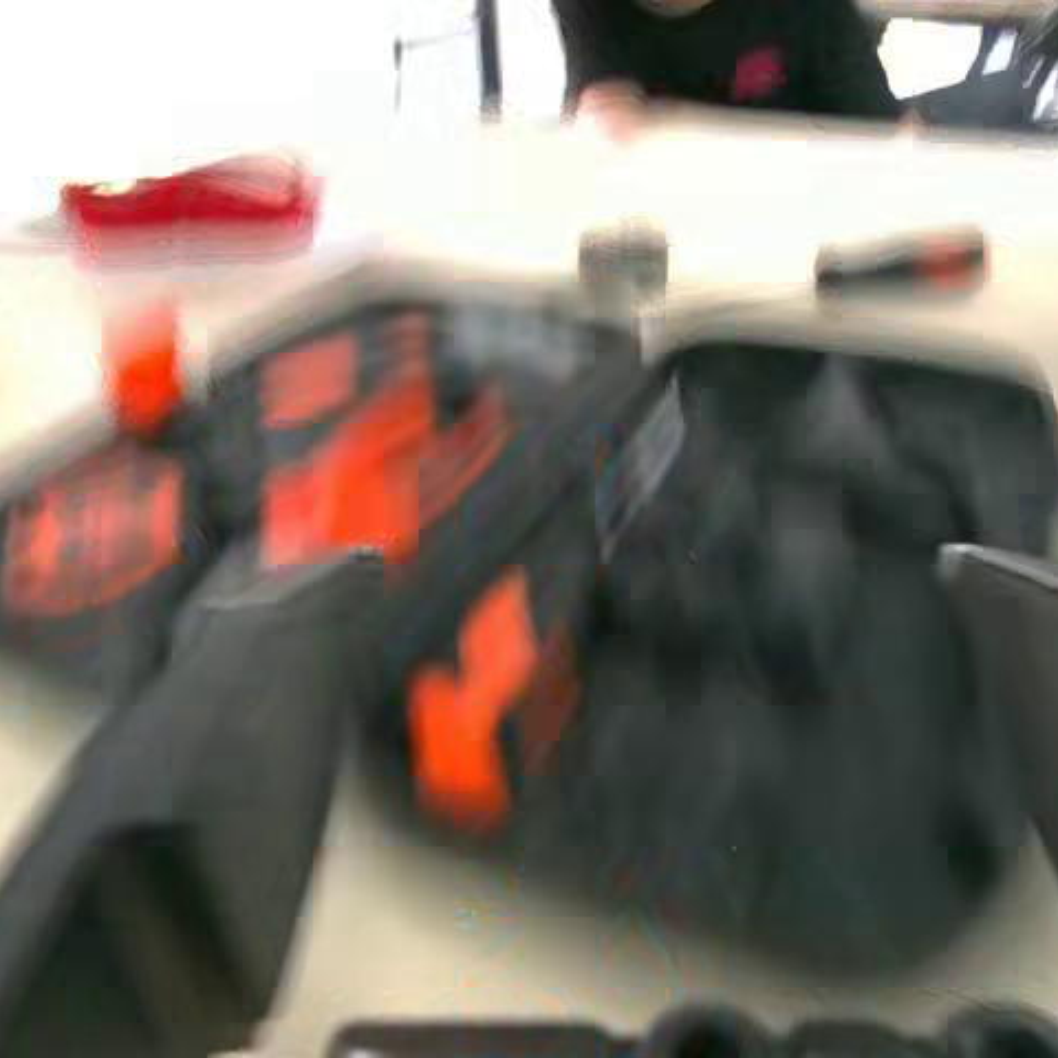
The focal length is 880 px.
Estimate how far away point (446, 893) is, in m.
0.171
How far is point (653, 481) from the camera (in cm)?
27.1
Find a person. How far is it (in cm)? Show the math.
Location: (728, 56)
Edge pixels: (565, 60), (880, 60)
Size in pixels = 880 − 565 = 315 px
Real size ≈ 33.2 cm
Depth = focal length × real size ÷ size in pixels = 880 × 33.2 ÷ 315 = 92.7 cm
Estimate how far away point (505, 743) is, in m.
0.184
